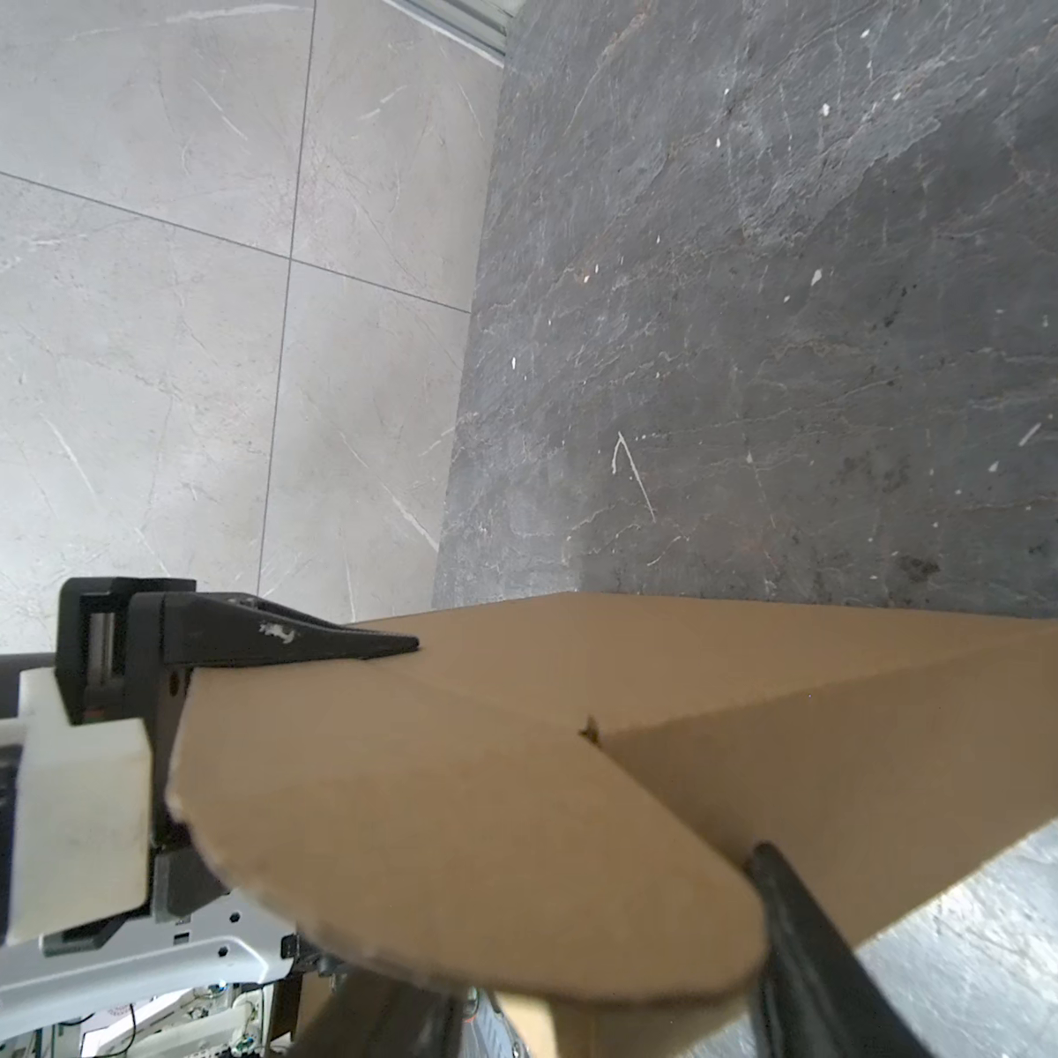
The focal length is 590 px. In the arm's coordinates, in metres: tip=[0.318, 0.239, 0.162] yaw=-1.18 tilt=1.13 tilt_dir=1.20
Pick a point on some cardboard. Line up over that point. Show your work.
Cardboard: pixel (652, 740)
Going straight down, the gripper lands at: (1035, 781)
Error right in the image ~ 0.008 m (as if seen from straight overhead; perspective puts the point's pixel left of the landing spot)
Error up in the image ~ 0.018 m
Image right, in the arm's axes = (cos(yaw), sin(yaw)) = (cos(-1.18), sin(-1.18)) = (0.381, -0.925)
Image up, in the arm's axes = (-sin(yaw), cos(yaw)) = (0.925, 0.381)
Move = error right * image right + error up * image up = 0.008 * (0.381, -0.925) + 0.018 * (0.925, 0.381) = (0.020, -0.001) m
Target = tip + move = (0.318, 0.239) + (0.020, -0.001) = (0.338, 0.238) m
Length of the move = sqrt(0.020**2 + (-0.001)**2) = 0.02002 m
Lined up to begin with (within 0.02 m)? 0.02002 >= 0.02, so no
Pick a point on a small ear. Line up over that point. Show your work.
Small ear: pixel (428, 824)
Going straight down, the gripper lands at: (1035, 781)
Error right in the image ~ 0.005 m (as if seen from straight overhead; perspective puts the point's pixel left of the landing spot)
Error up in the image ~ 0.011 m (as if seen from straight overhead; perspective puts the point's pixel below the landing spot)
Image right, in the arm's axes = (cos(yaw), sin(yaw)) = (cos(-1.18), sin(-1.18)) = (0.381, -0.925)
Image up, in the arm's axes = (-sin(yaw), cos(yaw)) = (0.925, 0.381)
Move = error right * image right + error up * image up = 0.005 * (0.381, -0.925) + 0.011 * (0.925, 0.381) = (0.012, 0.000) m
Target = tip + move = (0.318, 0.239) + (0.012, 0.000) = (0.330, 0.239) m
Length of the move = sqrt(0.012**2 + 0.000**2) = 0.012 m
Lined up to begin with (within 0.02 m)? 0.012 < 0.02, so yes
